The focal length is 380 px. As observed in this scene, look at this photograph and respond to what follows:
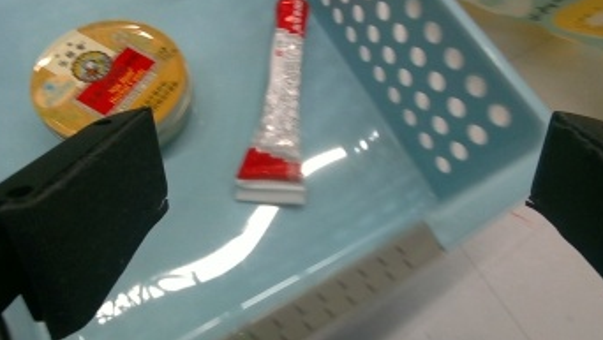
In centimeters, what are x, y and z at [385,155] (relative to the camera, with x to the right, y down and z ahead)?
(4.6, -0.8, 20.9)

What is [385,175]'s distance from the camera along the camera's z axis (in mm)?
205

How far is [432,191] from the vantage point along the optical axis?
0.200 metres

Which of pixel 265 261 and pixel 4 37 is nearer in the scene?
pixel 265 261

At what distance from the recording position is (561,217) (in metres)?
0.078

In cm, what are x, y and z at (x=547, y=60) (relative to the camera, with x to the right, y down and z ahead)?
(16.8, -7.5, 24.8)

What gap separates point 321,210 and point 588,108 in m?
0.191

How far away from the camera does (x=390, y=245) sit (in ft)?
0.364

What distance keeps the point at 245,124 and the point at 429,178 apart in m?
0.103

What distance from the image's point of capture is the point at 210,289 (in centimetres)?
17.8

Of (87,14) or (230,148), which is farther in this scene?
(87,14)

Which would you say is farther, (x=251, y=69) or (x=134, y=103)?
(x=251, y=69)

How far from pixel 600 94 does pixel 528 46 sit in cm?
5.6

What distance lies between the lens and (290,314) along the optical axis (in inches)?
4.01

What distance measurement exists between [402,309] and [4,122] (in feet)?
0.722

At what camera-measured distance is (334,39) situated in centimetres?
23.1

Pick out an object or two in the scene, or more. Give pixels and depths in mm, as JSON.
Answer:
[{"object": "red-and-white tube", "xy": [275, 110], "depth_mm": 193}, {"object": "round yellow tin", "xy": [110, 78], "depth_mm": 187}]

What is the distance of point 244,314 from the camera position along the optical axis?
0.176 m
